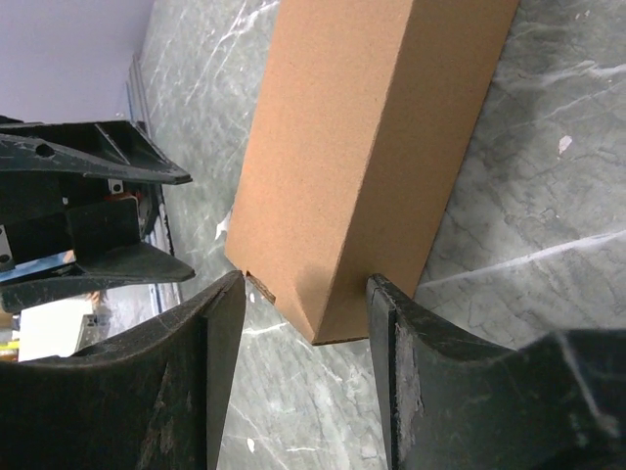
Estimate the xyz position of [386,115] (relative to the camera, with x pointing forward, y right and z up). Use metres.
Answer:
(0.127, 0.022, 0.039)

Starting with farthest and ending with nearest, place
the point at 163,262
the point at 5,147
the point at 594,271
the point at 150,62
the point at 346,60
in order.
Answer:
the point at 150,62 > the point at 163,262 > the point at 5,147 > the point at 346,60 > the point at 594,271

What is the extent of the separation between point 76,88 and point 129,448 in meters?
0.848

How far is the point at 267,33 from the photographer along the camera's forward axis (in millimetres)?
302

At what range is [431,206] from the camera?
0.511 ft

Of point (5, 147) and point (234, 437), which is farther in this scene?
point (234, 437)

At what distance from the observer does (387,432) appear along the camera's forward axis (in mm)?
105

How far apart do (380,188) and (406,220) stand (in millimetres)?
22

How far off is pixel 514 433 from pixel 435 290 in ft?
0.404

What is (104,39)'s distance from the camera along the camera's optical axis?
26.53 inches

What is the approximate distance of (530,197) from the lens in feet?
0.447

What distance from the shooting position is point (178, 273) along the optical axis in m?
0.271

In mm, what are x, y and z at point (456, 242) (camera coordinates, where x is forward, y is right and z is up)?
(159, 56, -4)

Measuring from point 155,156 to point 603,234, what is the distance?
239 mm

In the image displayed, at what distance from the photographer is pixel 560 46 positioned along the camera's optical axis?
0.432 feet

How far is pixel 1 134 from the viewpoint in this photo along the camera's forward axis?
0.216 meters

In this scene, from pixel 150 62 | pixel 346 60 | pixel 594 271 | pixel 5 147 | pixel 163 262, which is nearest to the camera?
pixel 594 271

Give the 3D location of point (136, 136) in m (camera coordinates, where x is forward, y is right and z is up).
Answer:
(0.257, -0.124, 0.064)

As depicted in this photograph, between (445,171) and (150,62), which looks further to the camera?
(150,62)

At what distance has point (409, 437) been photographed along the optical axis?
0.291 ft

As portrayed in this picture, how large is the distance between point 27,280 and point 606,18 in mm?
331

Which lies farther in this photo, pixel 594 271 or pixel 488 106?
pixel 488 106

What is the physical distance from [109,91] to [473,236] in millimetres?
817
